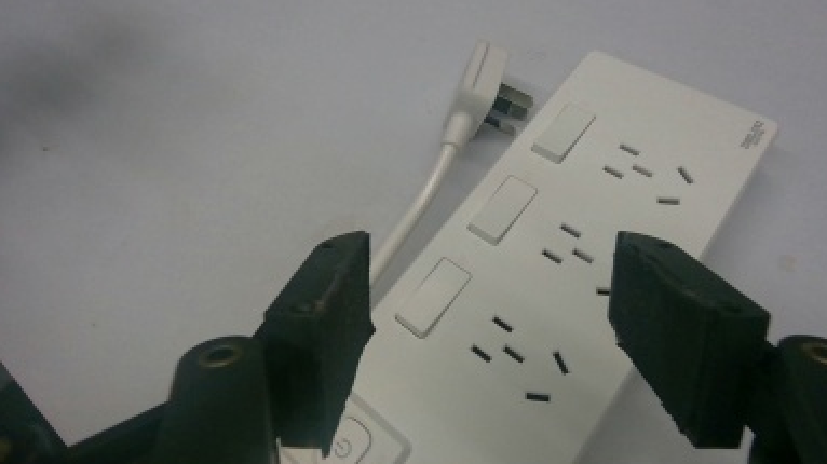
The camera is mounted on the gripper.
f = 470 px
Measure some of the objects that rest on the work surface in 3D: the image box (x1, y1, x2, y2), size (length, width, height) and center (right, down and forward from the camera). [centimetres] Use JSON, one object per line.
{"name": "white power plug", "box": [371, 41, 533, 283], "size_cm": [11.2, 2.8, 3.5], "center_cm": [1.6, -2.9, 20.6]}

